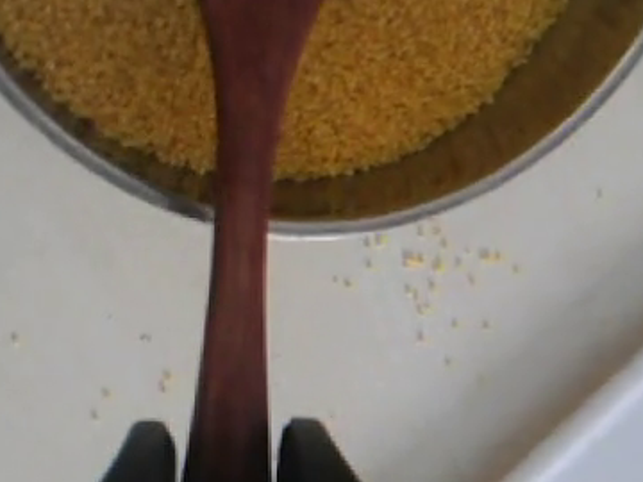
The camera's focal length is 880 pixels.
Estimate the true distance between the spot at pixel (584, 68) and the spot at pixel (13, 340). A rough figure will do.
13 cm
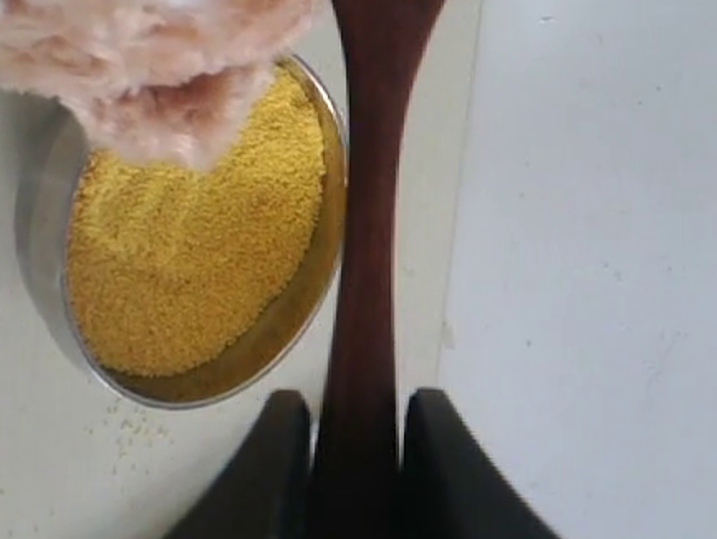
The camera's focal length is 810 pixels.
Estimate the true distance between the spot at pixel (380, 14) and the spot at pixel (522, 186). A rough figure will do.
43 cm
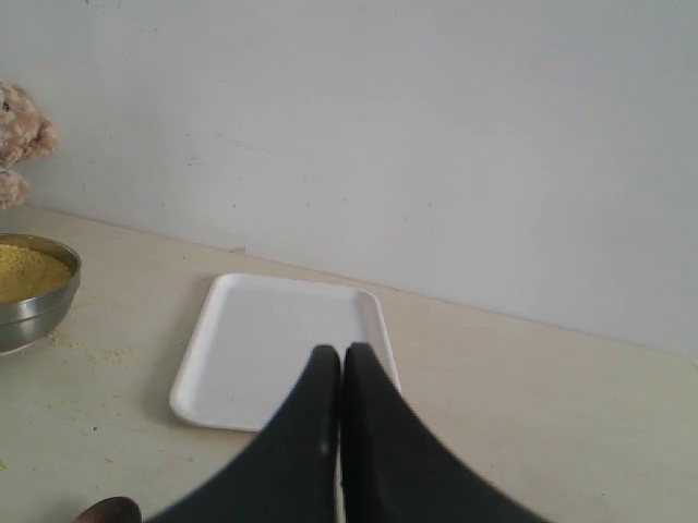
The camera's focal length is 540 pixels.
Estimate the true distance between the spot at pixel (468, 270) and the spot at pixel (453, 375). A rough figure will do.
17 cm
